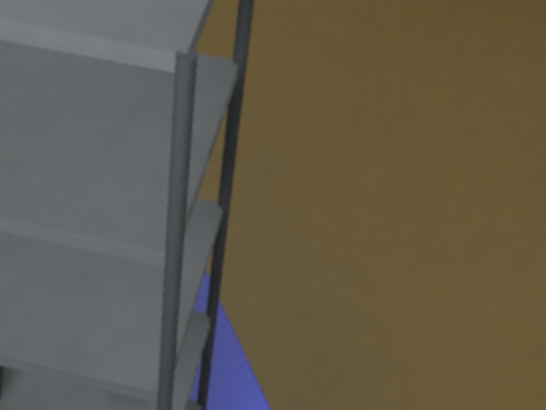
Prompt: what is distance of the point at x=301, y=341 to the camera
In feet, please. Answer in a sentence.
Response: In camera coordinates, the point at x=301, y=341 has a depth of 7.0 feet.

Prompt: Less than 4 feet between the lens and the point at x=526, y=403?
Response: no

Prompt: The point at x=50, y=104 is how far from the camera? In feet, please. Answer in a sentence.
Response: The estimated depth of the point at x=50, y=104 from the camera is 2.4 feet.

